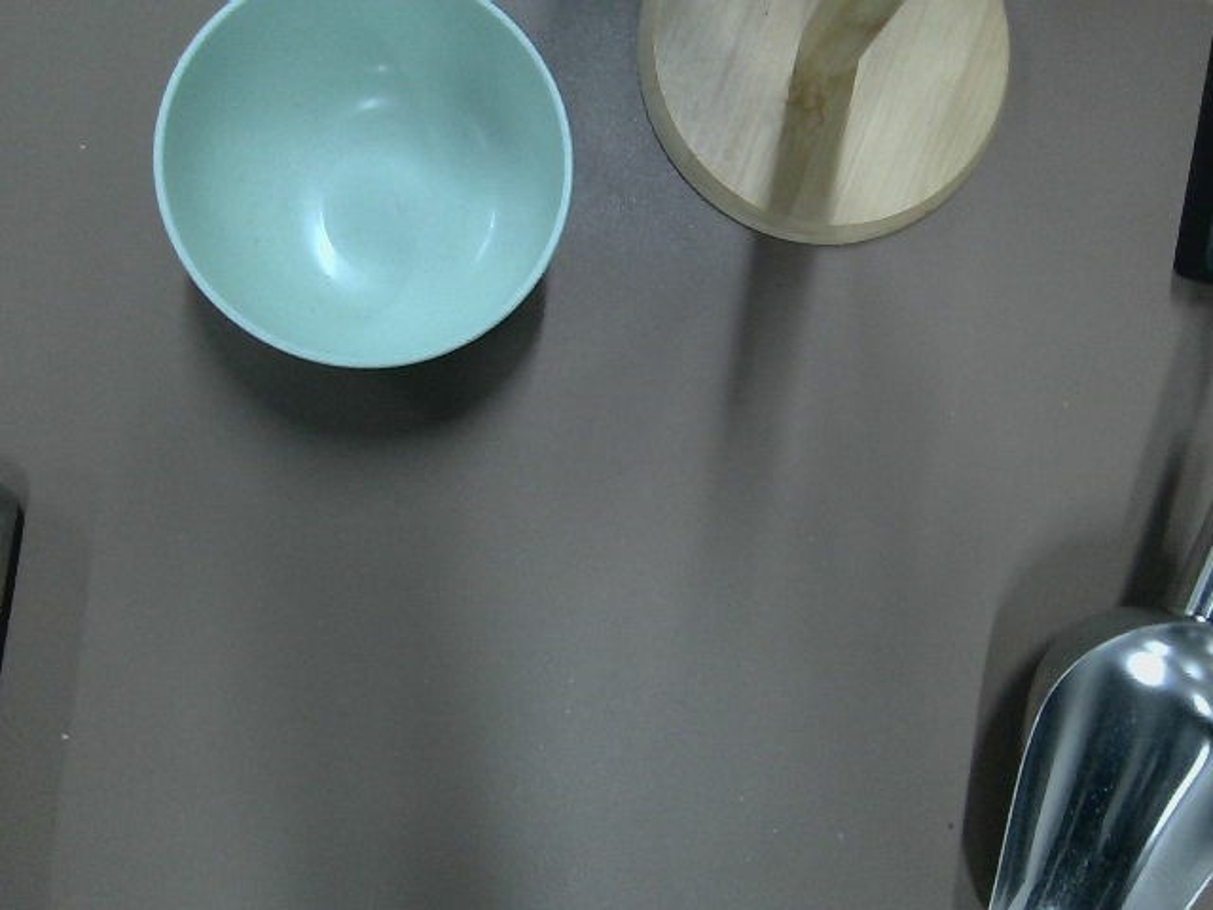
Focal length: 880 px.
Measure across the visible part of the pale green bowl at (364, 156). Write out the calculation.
Actual size: about 13.2 cm
Edge pixels: (156, 183), (569, 183)
Size in the image = 569 - 156 = 413 px
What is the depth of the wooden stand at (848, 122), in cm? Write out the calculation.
Actual size: about 13.5 cm
Edge pixels: (652, 122), (994, 122)
Size in the image = 994 - 652 = 342 px
Distance from the camera = focal length * actual size / size in the image = 880 * 13.5 / 342 = 34.7 cm
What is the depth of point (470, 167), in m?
0.326
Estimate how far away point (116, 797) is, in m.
0.331
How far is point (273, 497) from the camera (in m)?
0.336
